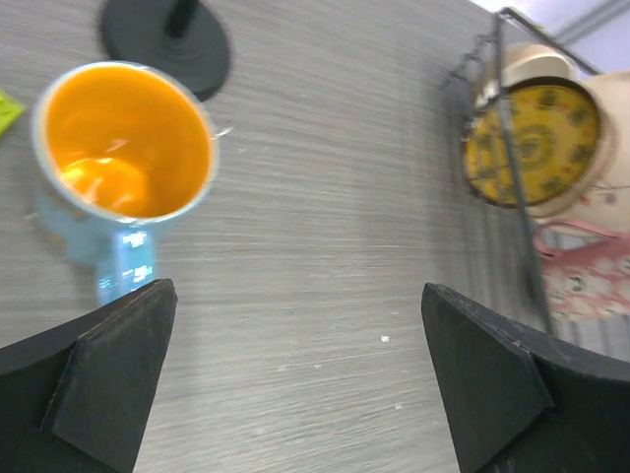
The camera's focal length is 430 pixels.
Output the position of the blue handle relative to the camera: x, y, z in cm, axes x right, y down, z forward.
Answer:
(-8.6, 1.3, 20.3)
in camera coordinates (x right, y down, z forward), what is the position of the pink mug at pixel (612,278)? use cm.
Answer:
(32.9, 4.4, 44.9)
